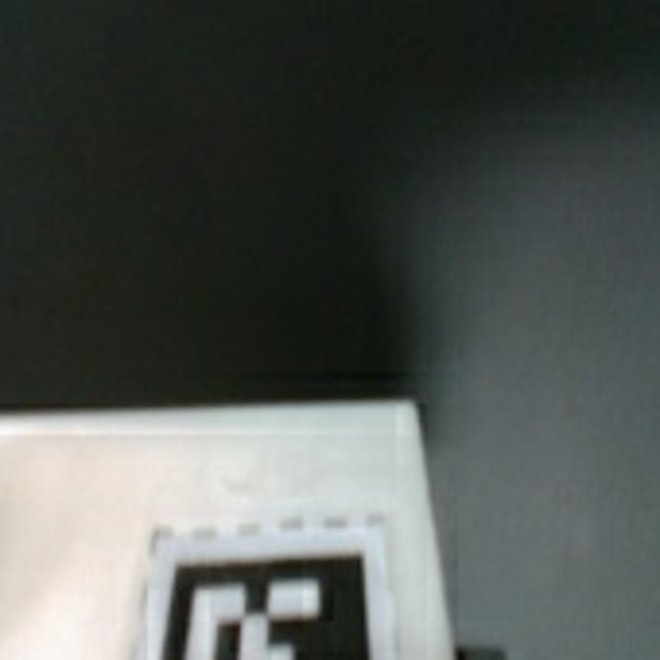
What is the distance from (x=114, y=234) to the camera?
0.287 feet

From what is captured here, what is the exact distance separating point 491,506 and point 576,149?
0.113 ft

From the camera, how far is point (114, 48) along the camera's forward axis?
82 mm

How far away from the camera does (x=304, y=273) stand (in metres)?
0.090

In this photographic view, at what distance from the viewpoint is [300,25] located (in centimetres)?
8.2

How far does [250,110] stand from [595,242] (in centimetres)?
5.1

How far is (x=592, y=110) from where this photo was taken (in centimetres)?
8.6

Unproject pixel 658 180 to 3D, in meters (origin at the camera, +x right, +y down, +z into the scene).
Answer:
(0.047, -0.012, 0.089)

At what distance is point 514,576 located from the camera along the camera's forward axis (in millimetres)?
104

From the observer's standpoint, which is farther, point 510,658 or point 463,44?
point 510,658

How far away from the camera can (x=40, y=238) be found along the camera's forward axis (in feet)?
0.286

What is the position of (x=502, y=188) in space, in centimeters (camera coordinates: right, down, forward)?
(2.5, -1.1, 8.8)

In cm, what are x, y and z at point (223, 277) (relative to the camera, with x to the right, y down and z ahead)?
(-1.6, -0.4, 8.9)

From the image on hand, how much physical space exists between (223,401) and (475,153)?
43 millimetres

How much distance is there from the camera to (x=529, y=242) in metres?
0.090

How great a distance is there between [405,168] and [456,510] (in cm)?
3.4

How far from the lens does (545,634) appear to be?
0.107 metres

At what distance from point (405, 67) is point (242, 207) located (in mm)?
25

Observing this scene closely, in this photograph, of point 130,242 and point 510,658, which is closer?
point 130,242

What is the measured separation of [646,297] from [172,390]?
0.072 meters
